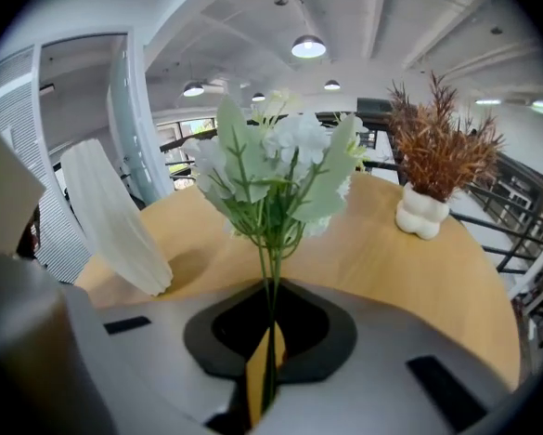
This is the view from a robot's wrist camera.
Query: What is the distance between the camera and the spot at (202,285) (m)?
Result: 0.173 meters
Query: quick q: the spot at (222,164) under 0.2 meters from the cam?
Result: yes
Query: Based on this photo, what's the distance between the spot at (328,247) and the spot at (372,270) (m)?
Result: 0.072 meters
